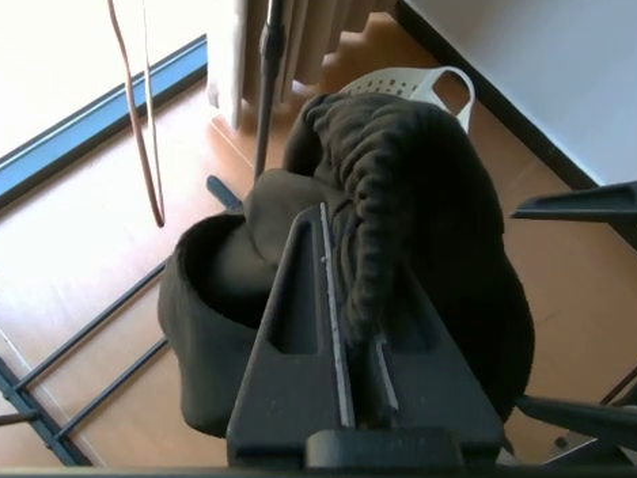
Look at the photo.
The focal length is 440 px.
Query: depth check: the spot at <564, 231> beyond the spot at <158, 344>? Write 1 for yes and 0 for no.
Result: 1
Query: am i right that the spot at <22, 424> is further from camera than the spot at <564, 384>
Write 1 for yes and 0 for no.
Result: 0
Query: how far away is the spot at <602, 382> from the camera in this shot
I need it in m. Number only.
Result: 1.33
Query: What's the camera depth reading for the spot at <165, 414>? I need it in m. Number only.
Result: 1.14
